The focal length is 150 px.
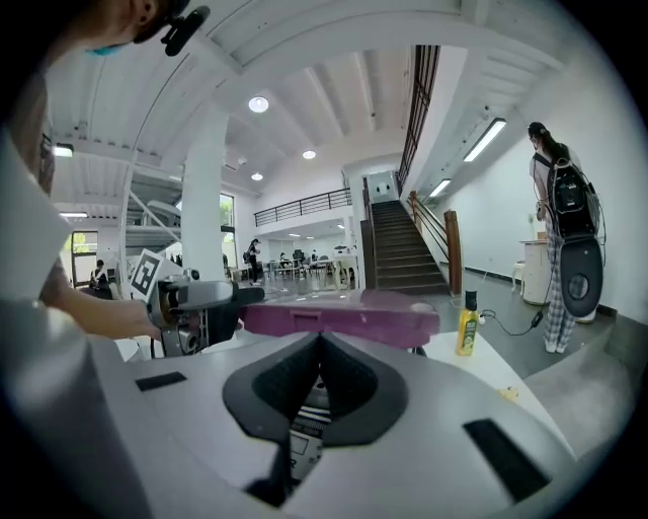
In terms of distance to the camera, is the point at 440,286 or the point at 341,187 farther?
the point at 341,187

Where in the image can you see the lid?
[340,314]

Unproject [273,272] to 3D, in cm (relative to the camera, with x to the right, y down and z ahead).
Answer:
(-211.7, 62.8, 628.8)

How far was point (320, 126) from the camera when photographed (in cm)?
528.9

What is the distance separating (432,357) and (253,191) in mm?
9424

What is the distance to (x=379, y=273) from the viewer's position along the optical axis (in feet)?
9.498

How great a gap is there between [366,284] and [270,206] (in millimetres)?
7201

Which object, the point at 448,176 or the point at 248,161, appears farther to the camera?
the point at 248,161

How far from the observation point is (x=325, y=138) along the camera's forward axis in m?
6.074

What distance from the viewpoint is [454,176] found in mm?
3033

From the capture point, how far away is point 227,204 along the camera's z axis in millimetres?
6875

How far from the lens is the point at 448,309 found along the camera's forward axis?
158.9 cm

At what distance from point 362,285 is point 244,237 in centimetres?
698.8

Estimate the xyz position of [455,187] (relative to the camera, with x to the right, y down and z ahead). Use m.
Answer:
(3.551, -1.904, 3.174)

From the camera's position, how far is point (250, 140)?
16.868 ft

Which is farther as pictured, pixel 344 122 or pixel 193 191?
pixel 344 122

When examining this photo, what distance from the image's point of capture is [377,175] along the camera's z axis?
724.0 centimetres

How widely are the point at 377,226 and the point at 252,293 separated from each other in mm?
4709
